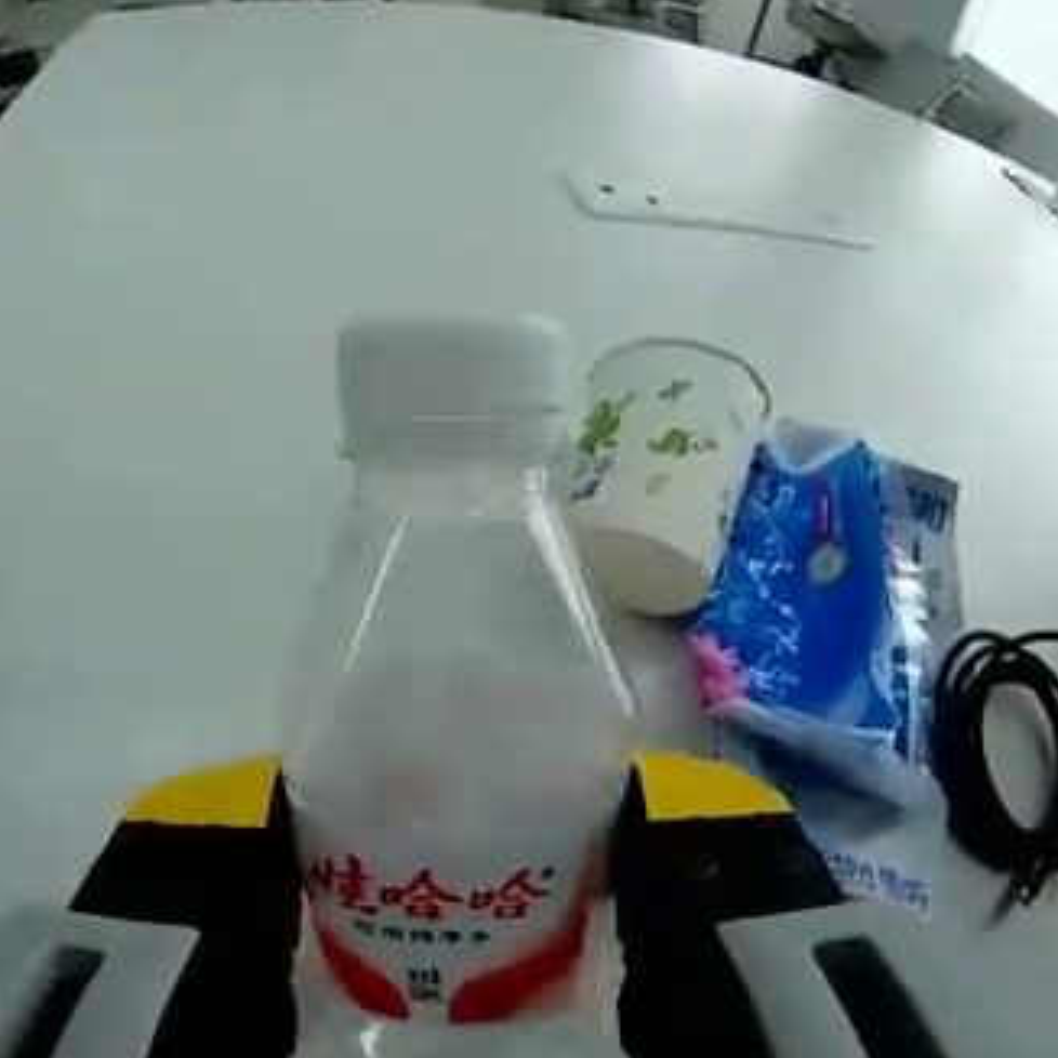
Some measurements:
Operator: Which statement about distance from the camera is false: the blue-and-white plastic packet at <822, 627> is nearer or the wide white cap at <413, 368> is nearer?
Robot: The blue-and-white plastic packet is nearer.
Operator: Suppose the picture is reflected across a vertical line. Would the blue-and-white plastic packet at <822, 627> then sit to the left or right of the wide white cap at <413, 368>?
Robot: Left.
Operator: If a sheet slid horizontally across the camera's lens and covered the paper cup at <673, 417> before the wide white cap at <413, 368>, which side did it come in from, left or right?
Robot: Right.
